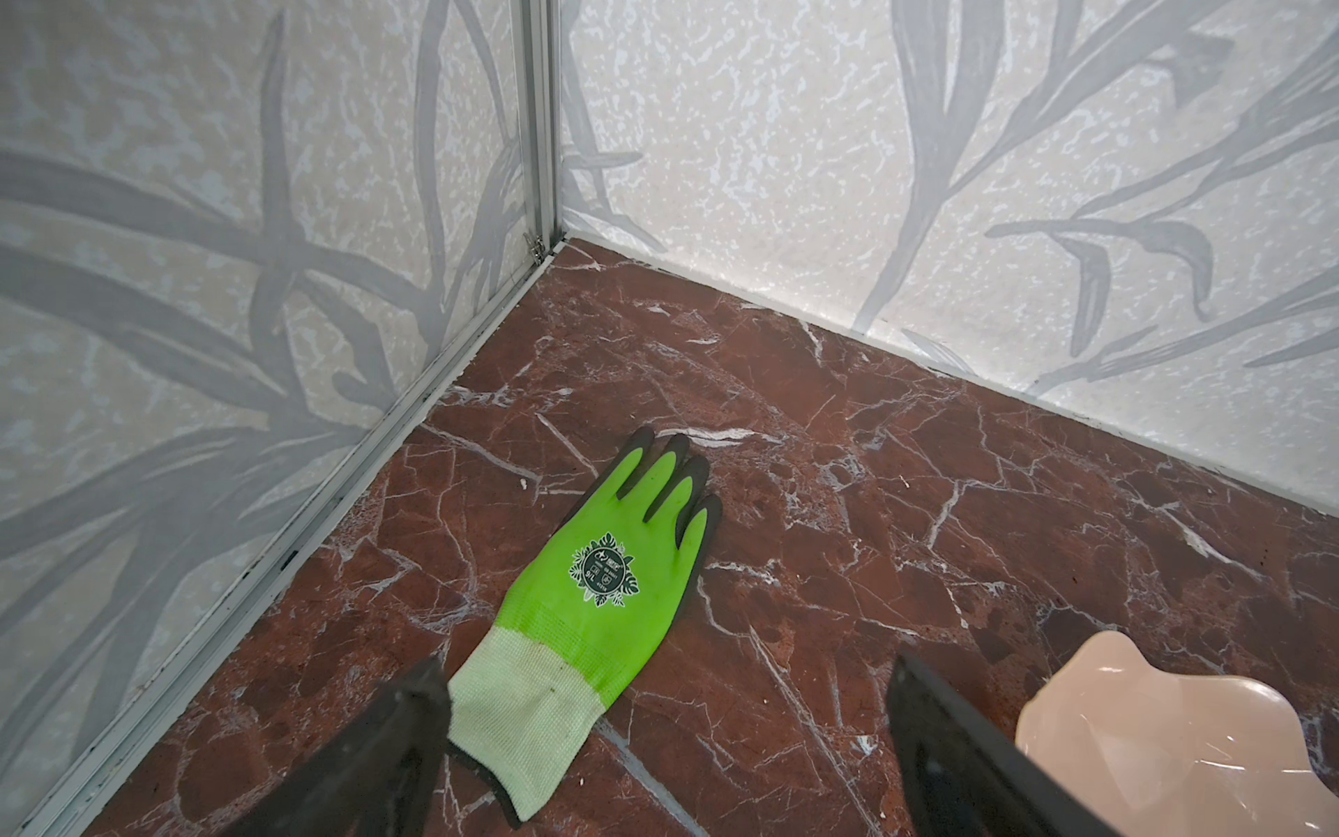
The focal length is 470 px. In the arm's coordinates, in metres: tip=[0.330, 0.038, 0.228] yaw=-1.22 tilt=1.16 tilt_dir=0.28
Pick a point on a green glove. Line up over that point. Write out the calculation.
Green glove: at (574, 637)
Where the gripper would land: (595, 778)
Error right in the picture ≈ -0.020 m
Error up in the picture ≈ 0.065 m
Picture right, in the arm's axes = (cos(yaw), sin(yaw)) = (cos(-1.22), sin(-1.22)) = (0.344, -0.939)
Picture up, in the arm's axes = (-sin(yaw), cos(yaw)) = (0.939, 0.344)
Move = error right × picture right + error up × picture up = -0.020 × (0.344, -0.939) + 0.065 × (0.939, 0.344) = (0.054, 0.041) m
Target = tip + move = (0.330, 0.038) + (0.054, 0.041) = (0.384, 0.079) m
Distance to move = √(0.054² + 0.041²) = 0.068 m
Already lined up (within 0.02 m)? 0.068 ≥ 0.02, so no
